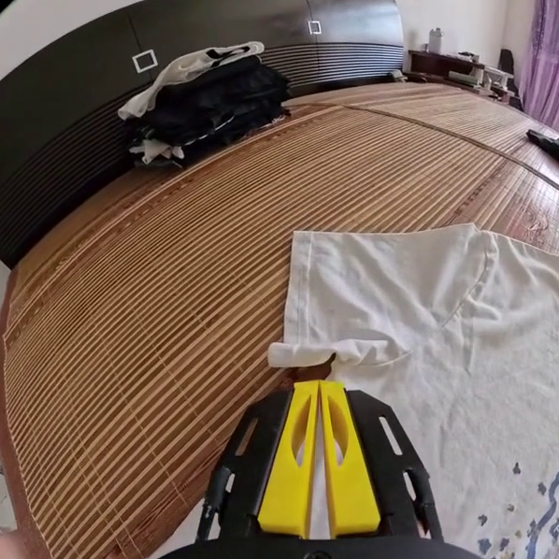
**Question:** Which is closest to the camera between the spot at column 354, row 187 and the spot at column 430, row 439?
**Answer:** spot at column 430, row 439

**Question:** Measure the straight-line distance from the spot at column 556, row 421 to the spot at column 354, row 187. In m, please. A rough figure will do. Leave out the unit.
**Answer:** 0.40

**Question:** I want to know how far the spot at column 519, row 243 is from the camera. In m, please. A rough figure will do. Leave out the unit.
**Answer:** 0.26

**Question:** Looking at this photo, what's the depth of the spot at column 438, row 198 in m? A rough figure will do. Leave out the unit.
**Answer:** 0.35

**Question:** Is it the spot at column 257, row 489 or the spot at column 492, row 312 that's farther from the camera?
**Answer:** spot at column 492, row 312

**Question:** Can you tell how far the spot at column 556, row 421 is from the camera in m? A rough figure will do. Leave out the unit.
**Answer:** 0.12

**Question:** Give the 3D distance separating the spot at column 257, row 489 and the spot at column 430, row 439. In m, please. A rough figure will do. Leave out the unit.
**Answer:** 0.17

